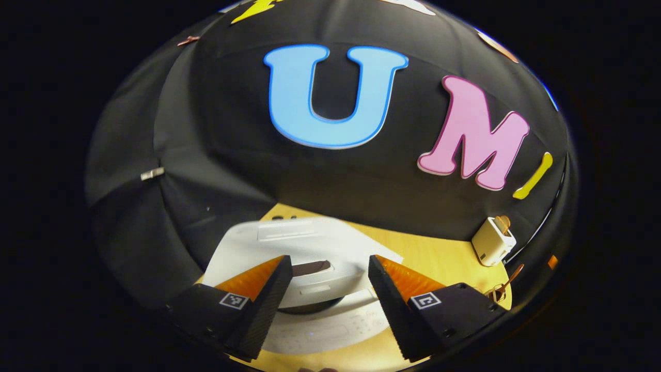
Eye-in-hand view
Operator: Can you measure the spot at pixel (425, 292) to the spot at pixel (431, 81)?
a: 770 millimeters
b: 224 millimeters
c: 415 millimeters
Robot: c
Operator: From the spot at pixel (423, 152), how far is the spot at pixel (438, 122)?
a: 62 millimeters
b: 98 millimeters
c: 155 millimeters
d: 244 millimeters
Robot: b
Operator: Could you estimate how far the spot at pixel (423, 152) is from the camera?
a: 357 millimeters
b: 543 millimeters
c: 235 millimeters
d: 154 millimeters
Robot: a
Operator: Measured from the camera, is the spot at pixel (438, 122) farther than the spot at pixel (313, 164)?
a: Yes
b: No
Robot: b
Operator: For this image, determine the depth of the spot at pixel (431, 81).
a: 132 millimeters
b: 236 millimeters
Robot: b
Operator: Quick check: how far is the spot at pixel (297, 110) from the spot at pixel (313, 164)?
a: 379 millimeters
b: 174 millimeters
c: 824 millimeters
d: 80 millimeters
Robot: b
